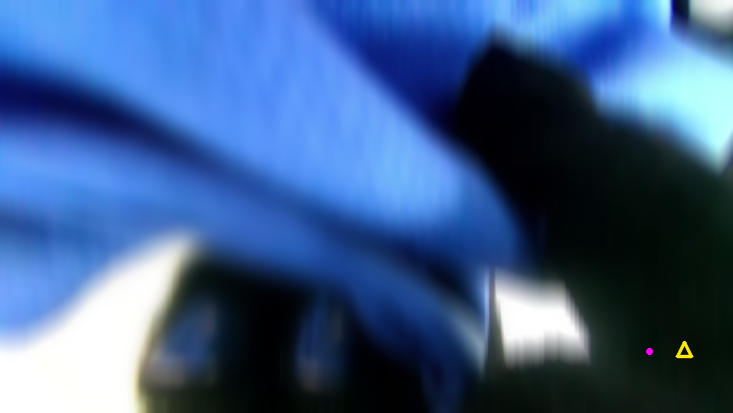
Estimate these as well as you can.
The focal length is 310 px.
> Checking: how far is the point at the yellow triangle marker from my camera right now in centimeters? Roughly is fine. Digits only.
5
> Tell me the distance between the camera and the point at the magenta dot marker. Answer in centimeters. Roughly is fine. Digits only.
5
